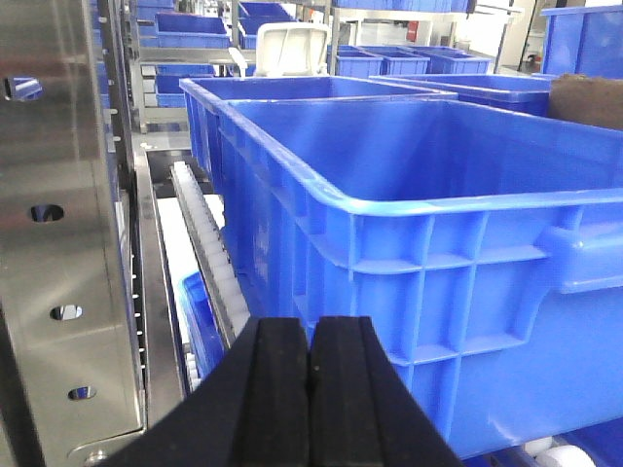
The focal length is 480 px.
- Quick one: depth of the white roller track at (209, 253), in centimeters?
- roughly 59.9 cm
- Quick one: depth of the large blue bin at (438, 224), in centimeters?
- roughly 22.6 cm
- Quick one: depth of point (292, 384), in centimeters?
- roughly 8.8 cm
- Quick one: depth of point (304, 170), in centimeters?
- roughly 26.7 cm
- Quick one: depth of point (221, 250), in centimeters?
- roughly 60.1 cm
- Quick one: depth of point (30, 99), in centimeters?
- roughly 17.6 cm
